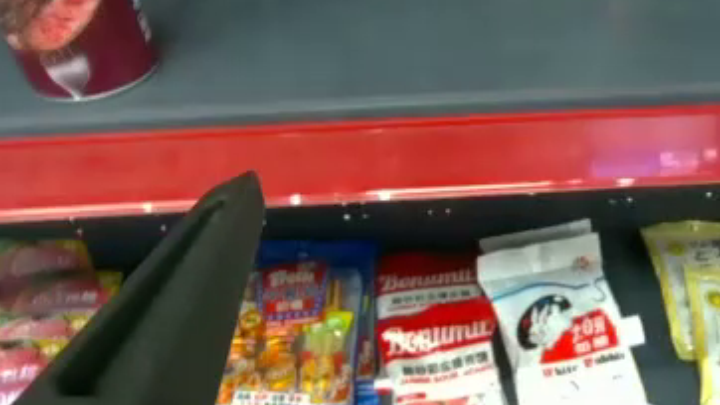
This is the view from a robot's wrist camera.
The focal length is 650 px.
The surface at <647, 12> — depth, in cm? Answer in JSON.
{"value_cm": 36.6}
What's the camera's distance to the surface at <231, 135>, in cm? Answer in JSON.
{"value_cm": 32.7}
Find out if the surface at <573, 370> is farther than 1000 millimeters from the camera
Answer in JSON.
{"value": false}
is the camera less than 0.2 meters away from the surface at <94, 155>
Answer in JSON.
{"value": false}
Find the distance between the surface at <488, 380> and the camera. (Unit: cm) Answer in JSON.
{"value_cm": 62.3}
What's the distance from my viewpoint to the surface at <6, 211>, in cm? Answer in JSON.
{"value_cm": 35.0}
